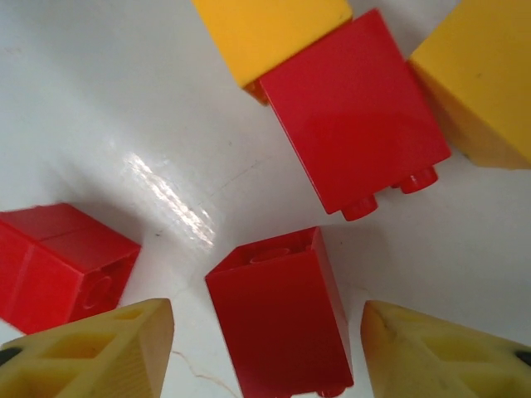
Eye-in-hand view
Going 0.86 centimetres along the direction the fingers point: short of the yellow brick at 257,33 still? -> Yep.
What's nearer the fingertips, the red lego at 274,289 or the yellow lego at 473,64? -> The red lego.
Is the yellow brick at 257,33 higher or lower than the gripper's aim point in the wrist camera, and by what distance? -> Up by 7.3 centimetres.
